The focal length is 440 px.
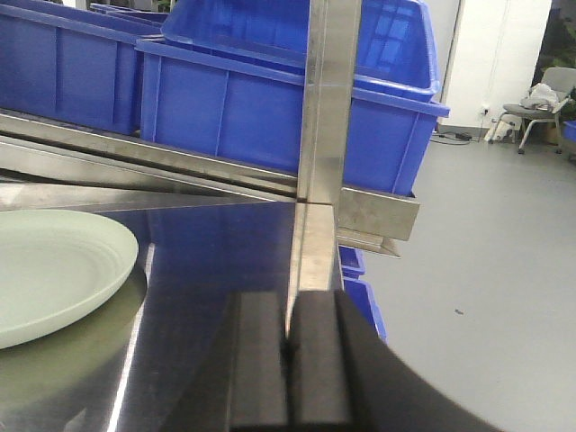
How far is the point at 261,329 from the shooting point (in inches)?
3.74

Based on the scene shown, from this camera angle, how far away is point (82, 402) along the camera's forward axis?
28.9 cm

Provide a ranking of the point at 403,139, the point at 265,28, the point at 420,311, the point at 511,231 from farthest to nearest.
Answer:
the point at 511,231 > the point at 420,311 > the point at 265,28 > the point at 403,139

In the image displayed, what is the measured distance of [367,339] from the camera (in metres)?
0.09

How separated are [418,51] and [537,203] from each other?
252.2 cm

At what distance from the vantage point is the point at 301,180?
63.7 cm

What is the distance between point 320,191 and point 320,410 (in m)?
0.56

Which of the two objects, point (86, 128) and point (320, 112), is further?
point (86, 128)

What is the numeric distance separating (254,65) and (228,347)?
591 mm

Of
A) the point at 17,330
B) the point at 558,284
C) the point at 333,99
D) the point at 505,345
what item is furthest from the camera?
the point at 558,284

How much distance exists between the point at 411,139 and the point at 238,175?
266 millimetres

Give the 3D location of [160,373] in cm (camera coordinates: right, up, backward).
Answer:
(-9.0, -12.3, -31.7)

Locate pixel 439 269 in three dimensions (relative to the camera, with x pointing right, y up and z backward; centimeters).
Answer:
(68.9, -31.3, -202.4)

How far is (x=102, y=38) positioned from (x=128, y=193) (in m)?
0.28

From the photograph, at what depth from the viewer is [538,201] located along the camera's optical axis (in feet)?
9.64

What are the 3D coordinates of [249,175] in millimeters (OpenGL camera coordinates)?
(-58, 38, -678)

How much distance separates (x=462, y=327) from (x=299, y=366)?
5.617ft

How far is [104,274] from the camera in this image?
1.346ft

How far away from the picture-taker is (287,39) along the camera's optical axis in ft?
2.99

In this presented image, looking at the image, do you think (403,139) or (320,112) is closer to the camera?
(320,112)

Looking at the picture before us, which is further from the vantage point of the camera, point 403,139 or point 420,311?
point 420,311

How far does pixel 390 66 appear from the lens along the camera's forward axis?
3.050 ft

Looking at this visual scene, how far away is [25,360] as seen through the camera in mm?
319
